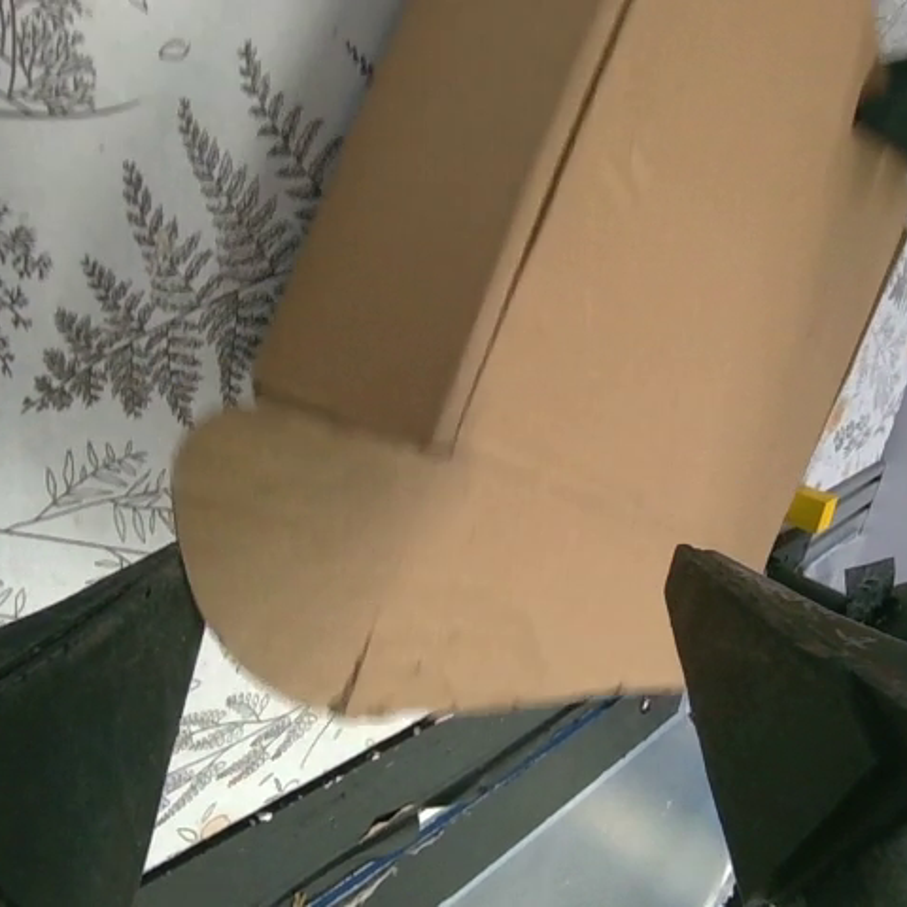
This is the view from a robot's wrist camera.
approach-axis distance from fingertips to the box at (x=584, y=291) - 7 cm
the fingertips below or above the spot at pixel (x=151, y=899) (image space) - above
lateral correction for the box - right
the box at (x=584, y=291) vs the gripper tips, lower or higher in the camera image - higher
